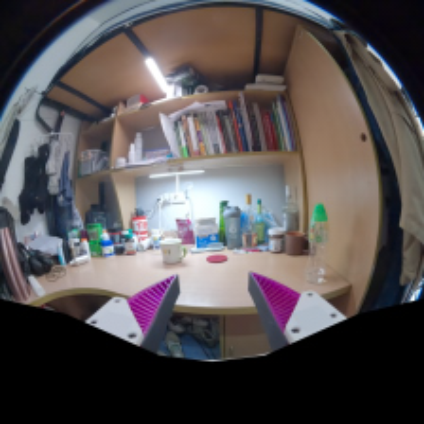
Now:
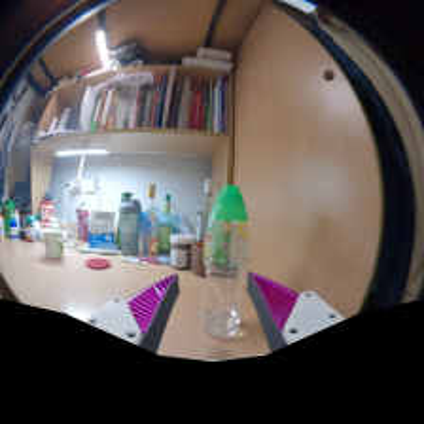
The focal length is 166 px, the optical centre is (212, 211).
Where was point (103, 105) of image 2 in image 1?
[188, 132]
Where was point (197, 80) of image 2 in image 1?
[261, 102]
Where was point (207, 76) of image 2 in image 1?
[268, 98]
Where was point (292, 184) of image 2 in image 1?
[346, 197]
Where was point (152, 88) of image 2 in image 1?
[227, 113]
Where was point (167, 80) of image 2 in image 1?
[239, 106]
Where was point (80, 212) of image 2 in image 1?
[180, 221]
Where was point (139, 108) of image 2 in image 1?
[223, 134]
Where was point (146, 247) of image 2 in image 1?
[250, 240]
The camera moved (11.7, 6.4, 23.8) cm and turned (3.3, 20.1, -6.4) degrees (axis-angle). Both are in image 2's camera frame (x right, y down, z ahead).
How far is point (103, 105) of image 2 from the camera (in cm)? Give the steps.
Match in image 1: (188, 132)
Lens distortion: too large to triangulate
Estimated depth ≈ 45.8 cm
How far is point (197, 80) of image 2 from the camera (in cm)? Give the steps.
Match in image 1: (261, 102)
Lens distortion: too large to triangulate
Estimated depth ≈ 58.7 cm
